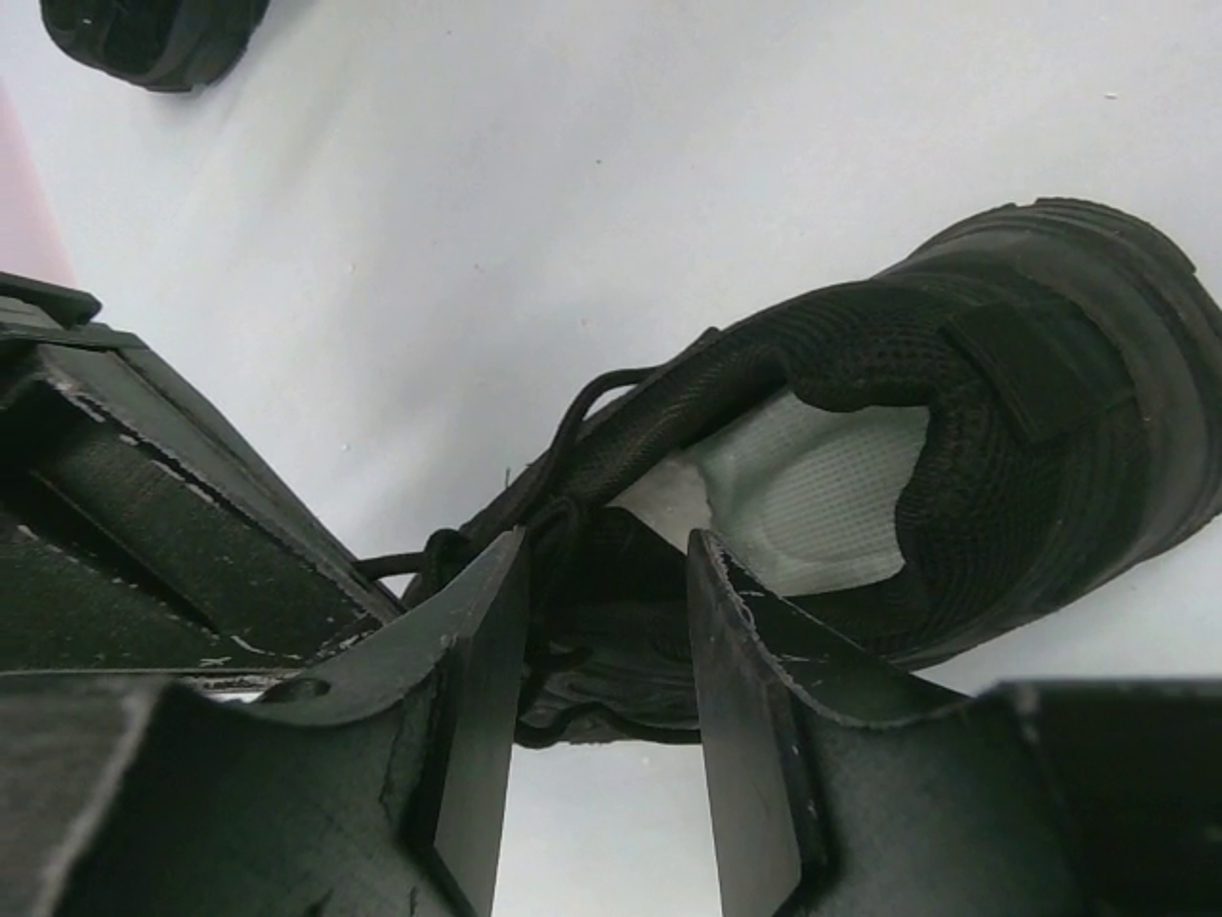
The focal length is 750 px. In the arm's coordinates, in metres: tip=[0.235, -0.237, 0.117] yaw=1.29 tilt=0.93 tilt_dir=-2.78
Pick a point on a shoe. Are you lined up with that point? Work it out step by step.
Shoe: pixel (167, 46)
Where the gripper would land if lowered straight down: (656, 534)
Gap right in the picture ≈ -0.342 m
Gap up in the picture ≈ 0.187 m
Picture right, in the arm's axes = (cos(yaw), sin(yaw)) = (cos(1.29), sin(1.29)) = (0.277, 0.961)
Picture up, in the arm's axes = (-sin(yaw), cos(yaw)) = (-0.961, 0.277)
Move = gap right × picture right + gap up × picture up = -0.342 × (0.277, 0.961) + 0.187 × (-0.961, 0.277) = (-0.274, -0.277) m
Goal = tip + move = (0.235, -0.237) + (-0.274, -0.277) = (-0.039, -0.514) m
Length of the move = √((-0.274)² + (-0.277)²) = 0.390 m
Lined up (within 0.02 m)? 0.390 ≥ 0.02, so no
